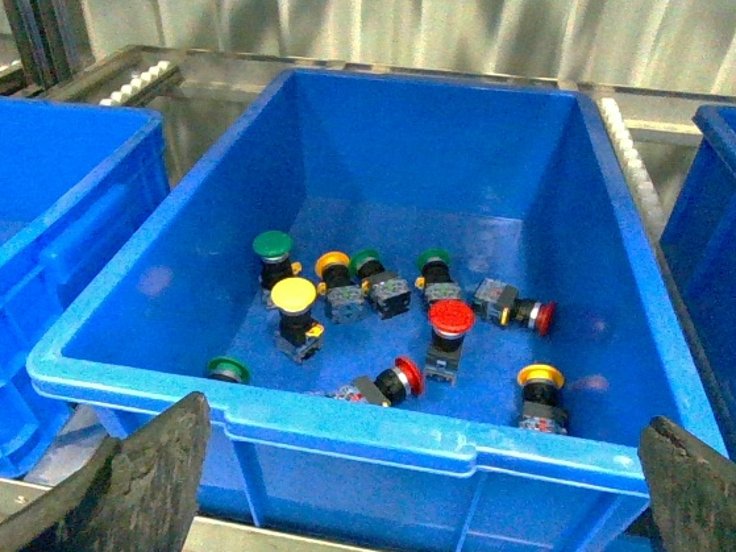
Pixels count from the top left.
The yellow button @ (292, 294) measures 41mm across.
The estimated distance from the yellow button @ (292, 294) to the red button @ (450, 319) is 139mm.
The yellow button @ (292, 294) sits 463mm from the camera.
